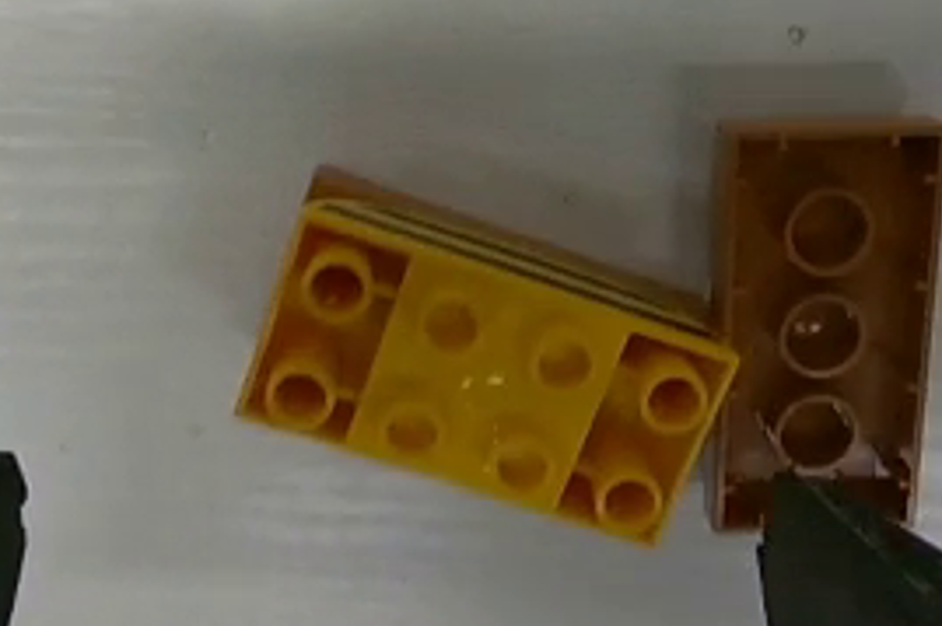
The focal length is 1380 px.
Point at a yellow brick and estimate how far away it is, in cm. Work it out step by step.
Pixel: (442, 347)
Opposite edges: (278, 291), (704, 432)
Span in the image = sqrt((704 - 278)^2 + (432 - 291)^2) = 449 px
Physical span ≈ 6.1 cm
Distance from the camera = focal length * physical span / span in the image = 1380 * 6.1 / 449 = 18.7 cm
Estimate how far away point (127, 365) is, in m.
0.217
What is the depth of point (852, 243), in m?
0.201
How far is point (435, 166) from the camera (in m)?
0.207
